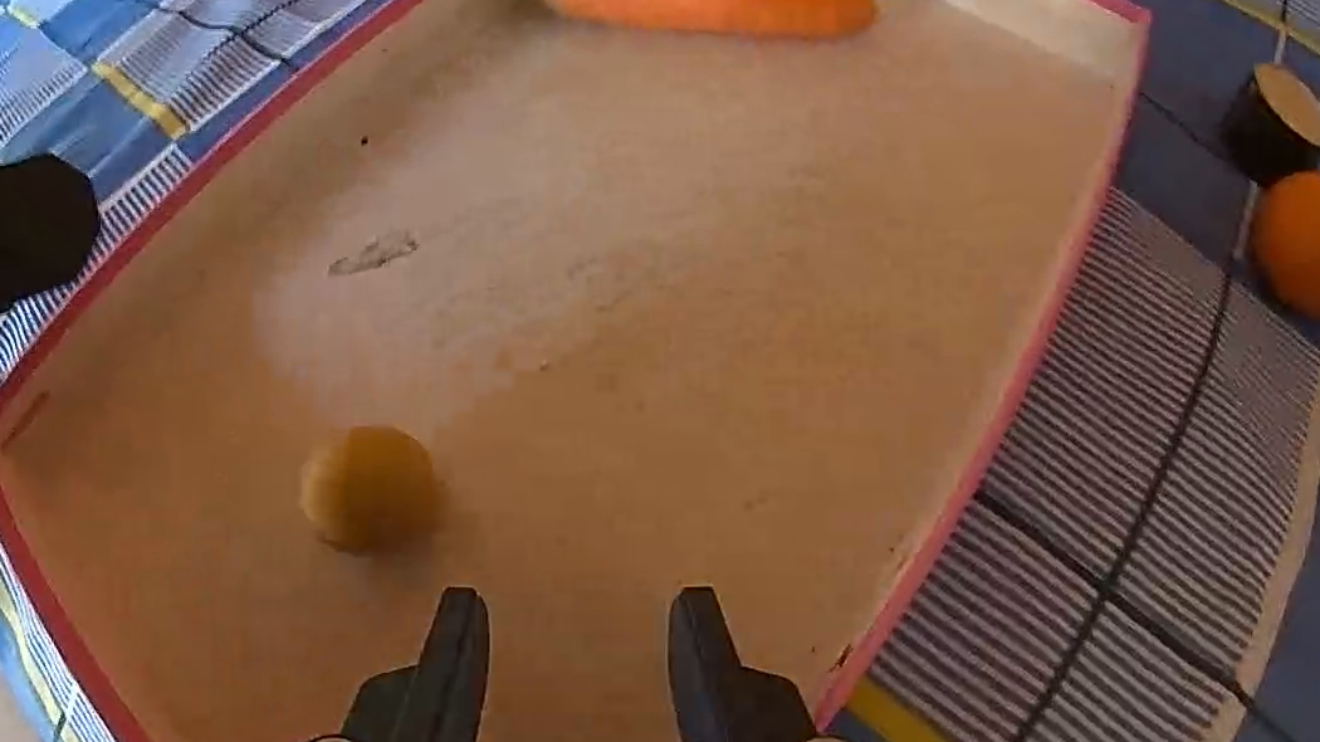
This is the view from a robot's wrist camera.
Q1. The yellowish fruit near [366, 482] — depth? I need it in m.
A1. 0.140 metres.

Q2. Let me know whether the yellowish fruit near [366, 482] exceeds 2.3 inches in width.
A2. No.

